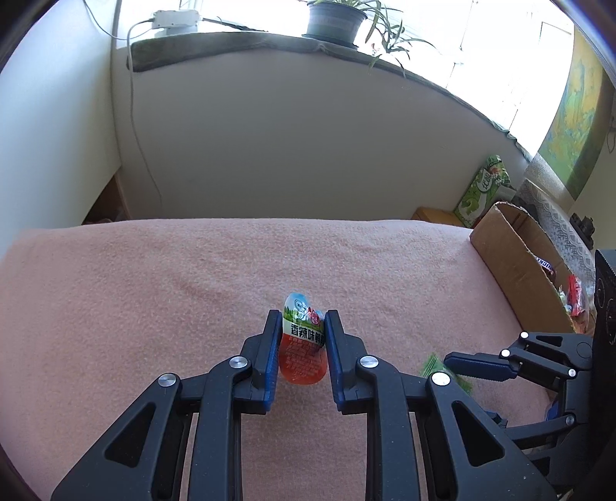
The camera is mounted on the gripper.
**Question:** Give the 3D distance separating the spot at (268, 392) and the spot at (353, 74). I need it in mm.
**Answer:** Around 594 mm

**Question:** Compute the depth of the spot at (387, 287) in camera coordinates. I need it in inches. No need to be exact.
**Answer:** Around 7 in

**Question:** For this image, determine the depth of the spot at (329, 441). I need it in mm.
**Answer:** Around 101 mm

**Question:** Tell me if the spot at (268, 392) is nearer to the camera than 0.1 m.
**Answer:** Yes

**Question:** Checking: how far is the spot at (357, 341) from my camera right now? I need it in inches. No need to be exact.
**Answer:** Around 4 in

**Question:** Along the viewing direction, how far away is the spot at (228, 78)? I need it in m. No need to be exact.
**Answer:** Around 0.38 m

